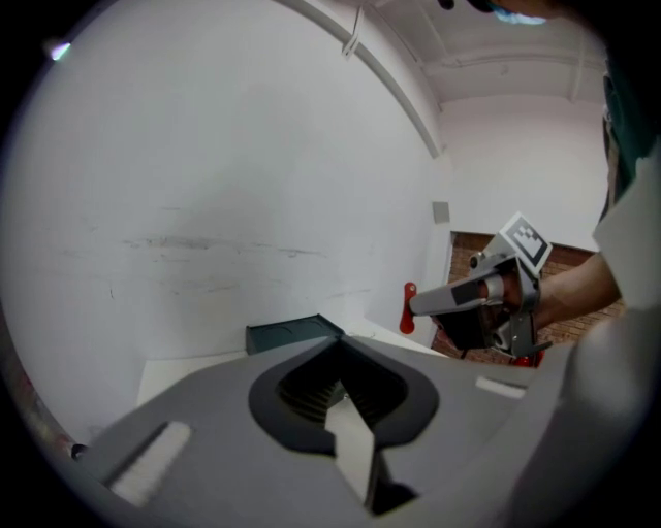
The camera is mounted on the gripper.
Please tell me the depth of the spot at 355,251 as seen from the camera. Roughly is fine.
approx. 60 centimeters

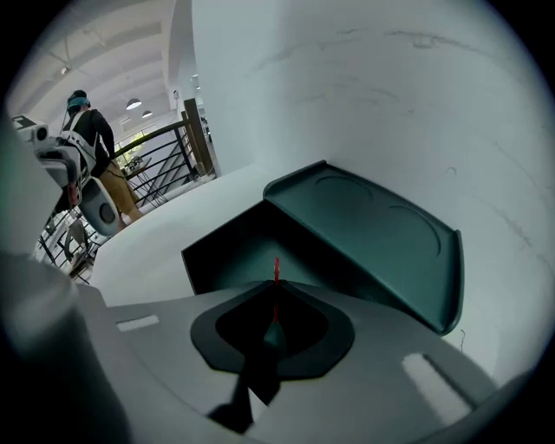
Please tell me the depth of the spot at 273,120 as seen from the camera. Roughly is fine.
approx. 27 centimeters

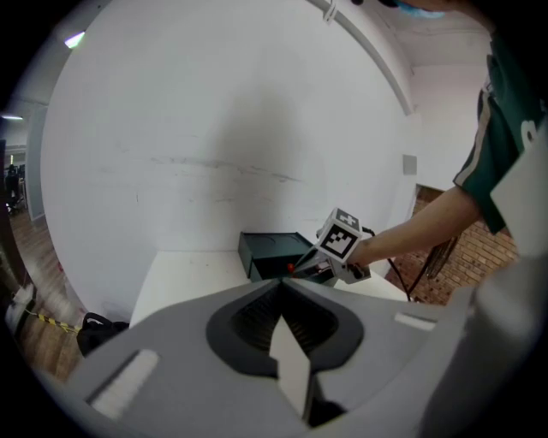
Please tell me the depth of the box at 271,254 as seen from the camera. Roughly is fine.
approx. 36 centimeters

